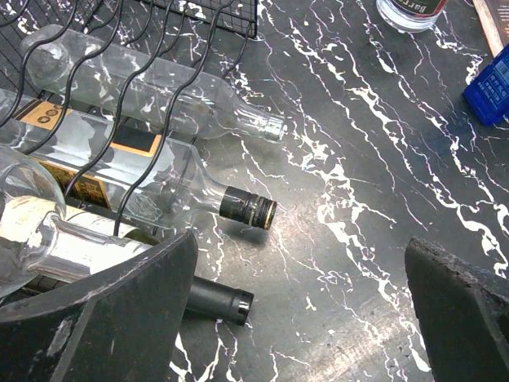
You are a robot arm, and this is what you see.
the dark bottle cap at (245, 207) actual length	4.7 cm.
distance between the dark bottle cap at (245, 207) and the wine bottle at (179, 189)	6.0 cm.
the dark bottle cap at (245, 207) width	2.7 cm.
